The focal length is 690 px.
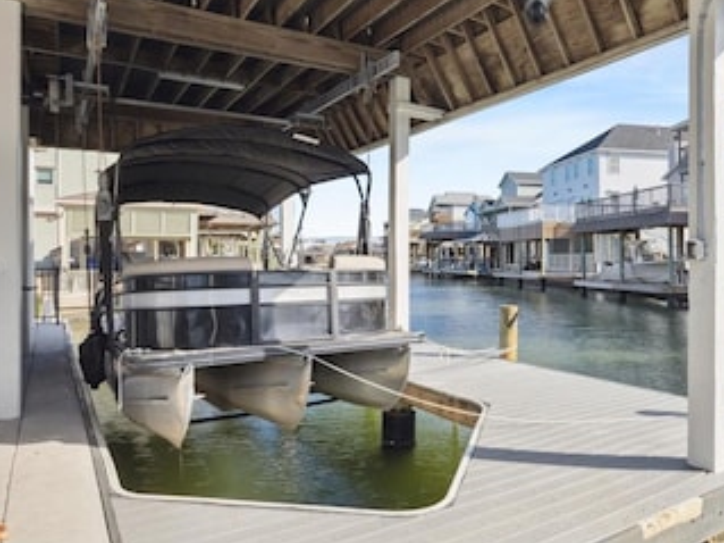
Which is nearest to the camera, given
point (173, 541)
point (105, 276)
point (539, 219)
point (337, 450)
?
point (173, 541)

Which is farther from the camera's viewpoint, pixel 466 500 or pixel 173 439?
pixel 173 439

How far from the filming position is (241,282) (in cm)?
508

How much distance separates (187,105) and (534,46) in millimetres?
5274

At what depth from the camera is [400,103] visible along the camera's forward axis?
7.31m

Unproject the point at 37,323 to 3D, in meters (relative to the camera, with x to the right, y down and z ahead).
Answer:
(-5.83, 0.93, 13.16)

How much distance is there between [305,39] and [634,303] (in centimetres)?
2004

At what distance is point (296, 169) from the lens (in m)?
6.10

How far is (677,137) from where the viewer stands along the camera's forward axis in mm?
28106

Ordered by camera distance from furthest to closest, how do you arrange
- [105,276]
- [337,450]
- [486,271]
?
[486,271], [337,450], [105,276]

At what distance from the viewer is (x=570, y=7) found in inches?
223

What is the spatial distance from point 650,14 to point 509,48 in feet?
5.54

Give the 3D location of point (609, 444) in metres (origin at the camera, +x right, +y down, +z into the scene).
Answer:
(1.75, 1.21, 4.72)

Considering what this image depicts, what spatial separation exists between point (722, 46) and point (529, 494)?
285 centimetres

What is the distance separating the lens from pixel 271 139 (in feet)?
18.4

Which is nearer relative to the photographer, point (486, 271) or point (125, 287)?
point (125, 287)

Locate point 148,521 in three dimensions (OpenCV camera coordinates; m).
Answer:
(-1.05, 1.25, 3.61)

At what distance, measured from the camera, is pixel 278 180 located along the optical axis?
258 inches

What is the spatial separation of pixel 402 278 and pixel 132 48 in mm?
3673

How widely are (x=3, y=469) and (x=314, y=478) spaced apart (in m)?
3.02

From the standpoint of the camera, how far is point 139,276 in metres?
4.96

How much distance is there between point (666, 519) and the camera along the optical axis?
11.6 feet

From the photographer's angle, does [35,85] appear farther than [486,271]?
No
